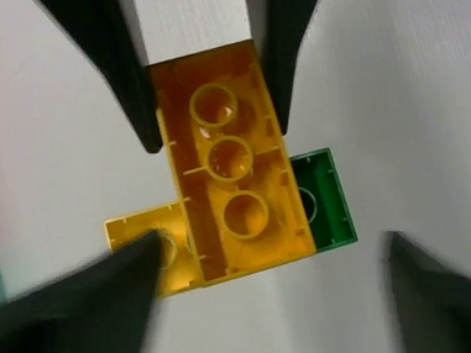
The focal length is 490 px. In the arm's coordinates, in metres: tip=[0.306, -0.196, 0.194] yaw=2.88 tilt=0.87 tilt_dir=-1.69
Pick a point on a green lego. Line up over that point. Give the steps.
Green lego: at (333, 231)
Where the gripper would land: (272, 241)
Offset right in the image ≈ 0.017 m
Offset up in the image ≈ 0.001 m
Image right, in the arm's axes = (cos(yaw), sin(yaw)) = (cos(2.88), sin(2.88)) = (-0.966, 0.259)
Image up, in the arm's axes = (-sin(yaw), cos(yaw)) = (-0.259, -0.966)
Move = offset right × image right + offset up × image up = 0.017 × (-0.966, 0.259) + 0.001 × (-0.259, -0.966) = (-0.017, 0.003) m
Target = tip + move = (0.306, -0.196) + (-0.017, 0.003) = (0.289, -0.193) m
Distance to move = √((-0.017)² + 0.003²) = 0.017 m
Lined up before the move (within 0.02 m)? 0.017 < 0.02, so yes
